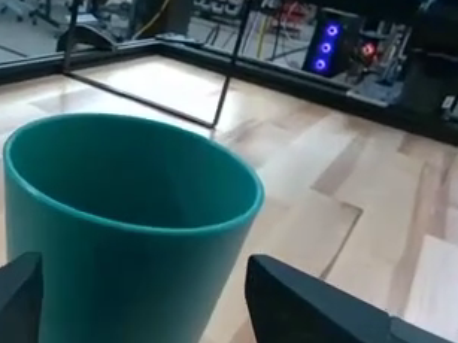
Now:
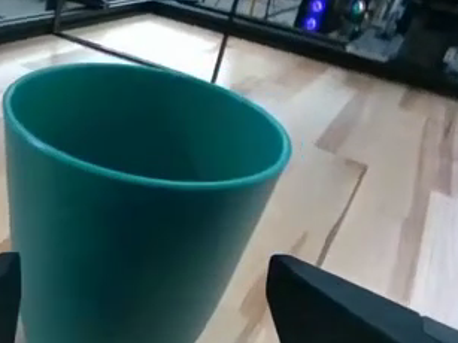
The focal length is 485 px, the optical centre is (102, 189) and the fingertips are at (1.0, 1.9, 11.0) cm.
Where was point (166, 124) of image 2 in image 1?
[154, 170]
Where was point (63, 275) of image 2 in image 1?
[55, 310]
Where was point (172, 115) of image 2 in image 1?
[158, 163]
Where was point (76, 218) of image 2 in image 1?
[65, 258]
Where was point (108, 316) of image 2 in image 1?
out of view
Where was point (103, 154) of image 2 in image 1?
[92, 199]
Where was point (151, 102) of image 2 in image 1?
[139, 150]
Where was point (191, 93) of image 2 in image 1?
[177, 143]
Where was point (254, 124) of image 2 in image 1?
[232, 173]
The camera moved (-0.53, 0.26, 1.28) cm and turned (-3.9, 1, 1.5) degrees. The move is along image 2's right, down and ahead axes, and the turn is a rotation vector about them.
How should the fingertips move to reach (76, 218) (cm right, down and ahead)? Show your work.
Match in image 1: (65, 258)
Lens distortion: small
Corrected for the turn = (65, 258) rotated by (3.9, -1, -1.5) degrees = (58, 226)
Shift in x = 58 − 76 = -18 px
Pixels from centre = 58 − 102 = -44 px
Depth = (focal length × move right − pixels from centre × move ahead) ÷ shift = (485 × (-0.53) − (-44) × 1.28) ÷ (-18) = (-257.05 − (-56.32)) ÷ (-18) = -200.73 ÷ (-18) = 11.2 cm
Right of the camera = (x − centre x) × depth ÷ focal length = (76 − 102) × 11.2 ÷ 485 = -0.6 cm
Down from the camera = (y − centre y) × depth ÷ focal length = (218 − 189) × 11.2 ÷ 485 = 0.7 cm
From the fingertips = (right, down, depth) − fingertips = (-0.6, 0.7, 11.2) − (1.0, 1.9, 11.0) = (-1.6, -1.2, 0.2) cm
Between the fingers? maybe
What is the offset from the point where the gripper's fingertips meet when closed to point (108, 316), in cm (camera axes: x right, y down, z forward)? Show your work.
Match in image 1: out of view, so can't triangulate
Depth ≈ 12.9 cm
Right of the camera = (x − centre x) × depth ÷ focal length = (108 − 102) × 12.9 ÷ 485 = 0.2 cm
Down from the camera = (y − centre y) × depth ÷ focal length = (316 − 189) × 12.9 ÷ 485 = 3.4 cm
From the fingertips = (right, down, depth) − fingertips = (0.2, 3.4, 12.9) − (1.0, 1.9, 11.0) = (-0.8, 1.5, 1.9) cm
Between the fingers? no
